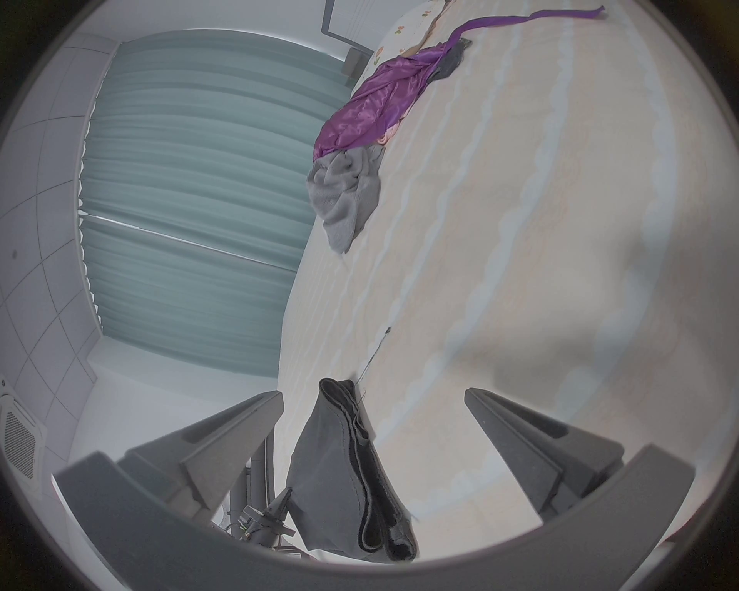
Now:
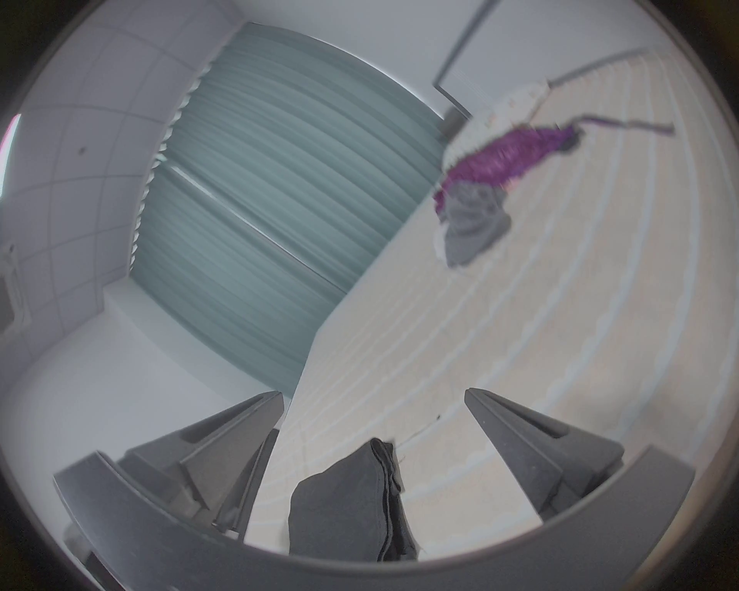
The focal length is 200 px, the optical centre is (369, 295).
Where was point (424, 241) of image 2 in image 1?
hidden
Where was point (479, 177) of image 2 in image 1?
[343, 142]
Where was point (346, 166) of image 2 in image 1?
[256, 146]
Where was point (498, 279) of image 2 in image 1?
[361, 276]
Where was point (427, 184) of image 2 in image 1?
hidden
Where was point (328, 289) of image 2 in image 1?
[281, 274]
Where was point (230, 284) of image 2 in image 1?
[192, 302]
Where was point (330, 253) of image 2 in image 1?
[270, 238]
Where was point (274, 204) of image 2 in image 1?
[200, 211]
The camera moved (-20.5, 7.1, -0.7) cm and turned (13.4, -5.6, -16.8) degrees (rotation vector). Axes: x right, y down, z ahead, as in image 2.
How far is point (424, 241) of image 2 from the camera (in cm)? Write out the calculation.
In image 1: hidden, so can't triangulate
Estimated depth ≈ 74.5 cm
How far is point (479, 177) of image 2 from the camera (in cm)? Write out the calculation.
In image 1: (343, 142)
Lens distortion: too large to triangulate
Estimated depth ≈ 41.1 cm
